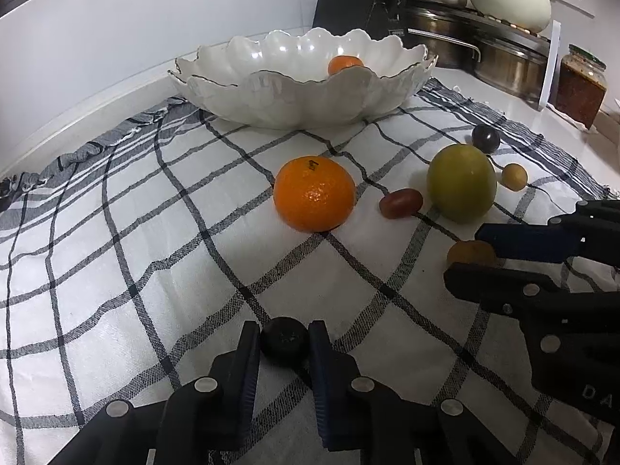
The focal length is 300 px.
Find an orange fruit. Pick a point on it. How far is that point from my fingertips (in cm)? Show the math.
Where the fingertips would meet: pixel (283, 331), depth ≈ 13.1 cm
Orange fruit: pixel (314, 193), depth ≈ 14.9 cm
Ahead = object depth − fingertip depth = 14.9 − 13.1 = 1.8 cm
Right of the fingertips ≈ 1.6 cm
Down from the fingertips ≈ -6.6 cm
Straight-line distance = √(ahead² + right² + down²) = √(1.8² + 1.6² + (-6.6)²) = 7.0 cm
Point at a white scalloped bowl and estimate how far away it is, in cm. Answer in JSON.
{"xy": [275, 81], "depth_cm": 17.7}
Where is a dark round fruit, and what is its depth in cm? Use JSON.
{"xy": [484, 135], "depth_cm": 20.3}
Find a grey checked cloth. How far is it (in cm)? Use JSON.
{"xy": [112, 269], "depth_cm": 16.8}
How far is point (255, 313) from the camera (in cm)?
13.9
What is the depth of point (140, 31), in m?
0.28
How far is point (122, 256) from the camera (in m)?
0.17
